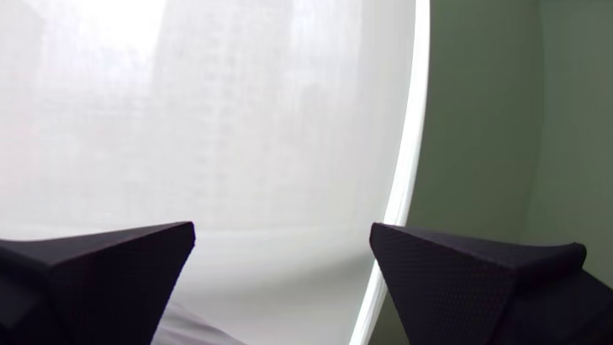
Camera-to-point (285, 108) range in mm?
From the lens, point (285, 108) is about 465 millimetres away.
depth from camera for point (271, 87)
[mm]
The camera's distance to point (271, 87) comes out to 445 millimetres.
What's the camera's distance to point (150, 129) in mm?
The estimated depth of point (150, 129) from the camera is 373 millimetres.
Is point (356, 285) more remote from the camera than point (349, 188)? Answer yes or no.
Yes
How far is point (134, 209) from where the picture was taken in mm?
From the lens, point (134, 209) is about 387 millimetres away.
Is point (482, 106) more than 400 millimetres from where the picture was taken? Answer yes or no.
Yes
